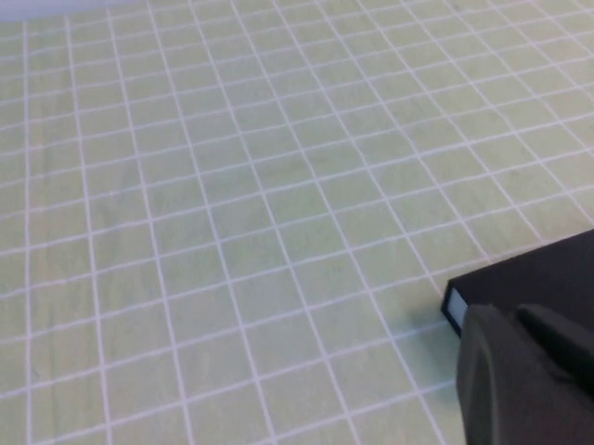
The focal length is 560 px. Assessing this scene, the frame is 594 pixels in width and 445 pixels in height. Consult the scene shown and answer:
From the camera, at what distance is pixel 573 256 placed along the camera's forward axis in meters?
0.379

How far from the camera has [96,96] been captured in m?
0.577

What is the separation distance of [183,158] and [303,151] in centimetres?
11.0

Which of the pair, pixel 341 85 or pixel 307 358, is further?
pixel 341 85

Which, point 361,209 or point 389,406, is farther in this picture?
point 361,209

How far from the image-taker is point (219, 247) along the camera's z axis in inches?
17.51

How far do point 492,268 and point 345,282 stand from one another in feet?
0.340

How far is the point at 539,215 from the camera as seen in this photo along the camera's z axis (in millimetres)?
453

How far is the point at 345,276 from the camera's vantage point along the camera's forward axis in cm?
42.1

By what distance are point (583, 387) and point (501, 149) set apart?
1.511 feet

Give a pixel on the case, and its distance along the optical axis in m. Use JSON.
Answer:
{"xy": [543, 278], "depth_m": 0.368}

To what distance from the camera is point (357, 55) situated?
609 mm

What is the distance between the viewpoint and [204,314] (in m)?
0.405

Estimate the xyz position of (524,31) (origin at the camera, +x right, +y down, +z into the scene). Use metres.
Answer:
(0.257, -0.225, 0.629)

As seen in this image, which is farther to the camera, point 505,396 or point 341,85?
point 341,85

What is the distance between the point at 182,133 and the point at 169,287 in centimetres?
17.7

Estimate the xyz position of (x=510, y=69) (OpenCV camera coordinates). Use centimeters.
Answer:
(22.4, -16.8, 58.3)

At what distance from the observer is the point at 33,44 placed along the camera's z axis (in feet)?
2.109
